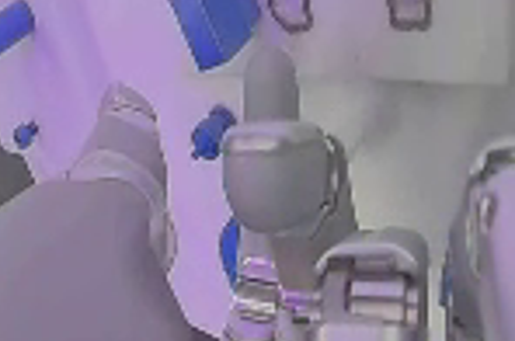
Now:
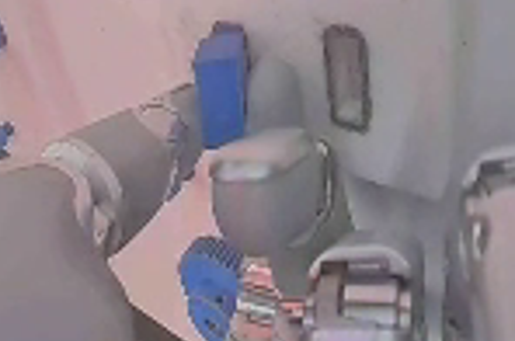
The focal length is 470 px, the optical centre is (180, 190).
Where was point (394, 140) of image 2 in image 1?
[456, 33]
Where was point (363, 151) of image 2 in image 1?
[425, 49]
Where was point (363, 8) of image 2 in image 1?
out of view
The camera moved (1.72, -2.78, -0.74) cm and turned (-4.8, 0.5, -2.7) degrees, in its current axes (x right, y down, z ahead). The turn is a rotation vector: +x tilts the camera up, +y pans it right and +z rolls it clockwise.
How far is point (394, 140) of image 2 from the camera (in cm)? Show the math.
Same point in image 1: (456, 33)
Lens distortion: too large to triangulate
Depth by eye: about 11.0 cm
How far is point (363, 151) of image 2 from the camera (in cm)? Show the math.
Same point in image 1: (425, 49)
Lens distortion: too large to triangulate
Depth by eye: about 11.9 cm
